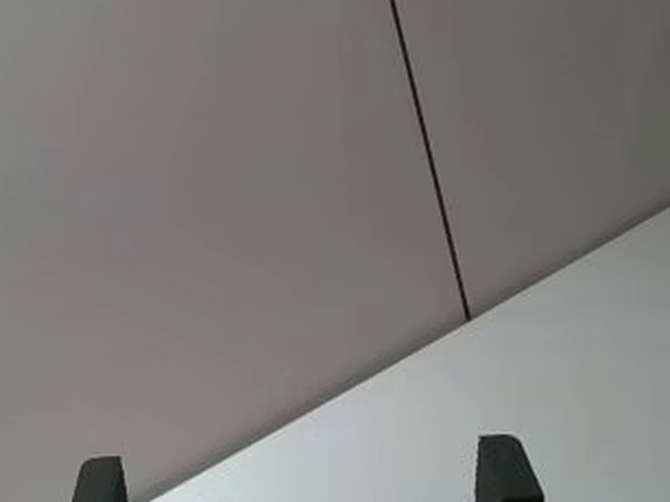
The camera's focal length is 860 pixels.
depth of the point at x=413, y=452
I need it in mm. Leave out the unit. 558
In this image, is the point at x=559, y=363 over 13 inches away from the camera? yes
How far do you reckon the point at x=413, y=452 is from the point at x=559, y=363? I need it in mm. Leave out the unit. 126
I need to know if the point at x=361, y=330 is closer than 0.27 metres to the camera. no
